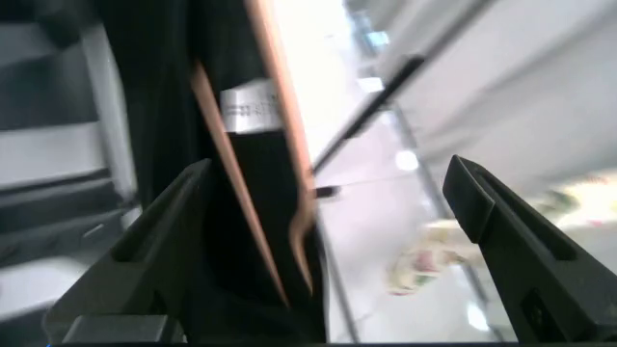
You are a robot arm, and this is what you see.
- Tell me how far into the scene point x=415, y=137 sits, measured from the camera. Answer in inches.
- 63.7 inches
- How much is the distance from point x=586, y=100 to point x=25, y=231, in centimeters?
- 144.0 centimeters
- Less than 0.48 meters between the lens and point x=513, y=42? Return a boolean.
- False
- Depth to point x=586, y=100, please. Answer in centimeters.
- 103.1 centimeters
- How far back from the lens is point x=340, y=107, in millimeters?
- 1580 millimeters
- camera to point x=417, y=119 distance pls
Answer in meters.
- 1.623 meters
